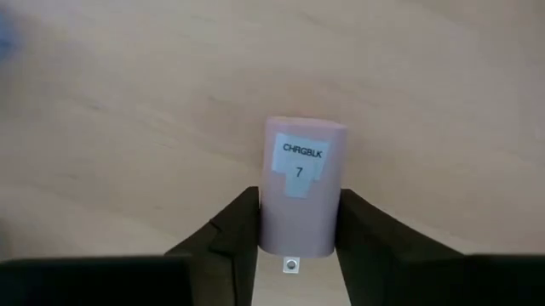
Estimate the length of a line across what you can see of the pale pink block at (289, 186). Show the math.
Real span ≈ 2.6 cm
Opposite edges: (262, 184), (340, 190)
Span in pixels = sqrt((340 - 262)^2 + (190 - 184)^2) = 78 px
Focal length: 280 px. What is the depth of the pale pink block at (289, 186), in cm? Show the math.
Depth = focal length * real span / span in pixels = 280 * 2.6 / 78 = 9.3 cm
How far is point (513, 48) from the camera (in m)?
0.121
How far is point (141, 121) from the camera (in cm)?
13.1
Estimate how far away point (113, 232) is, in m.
0.141
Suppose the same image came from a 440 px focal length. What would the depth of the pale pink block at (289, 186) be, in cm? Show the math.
Depth = focal length * real span / span in pixels = 440 * 2.6 / 78 = 14.7 cm
